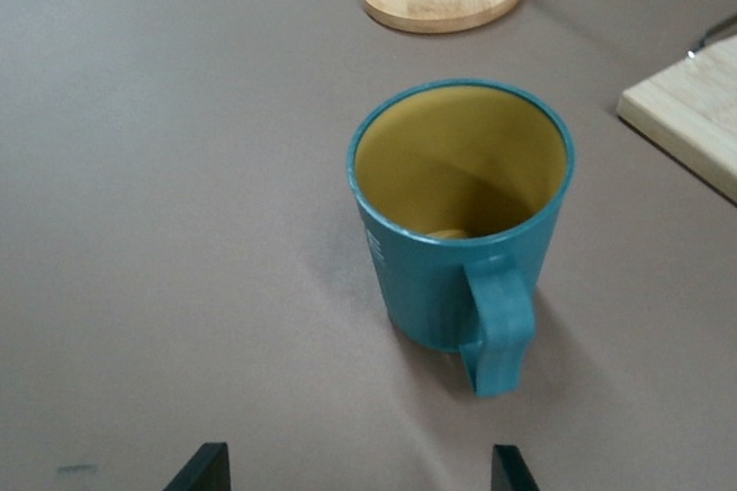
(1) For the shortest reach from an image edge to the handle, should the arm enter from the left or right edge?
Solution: right
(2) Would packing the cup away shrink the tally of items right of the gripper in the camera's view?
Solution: yes
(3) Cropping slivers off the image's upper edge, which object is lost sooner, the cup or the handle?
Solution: the cup
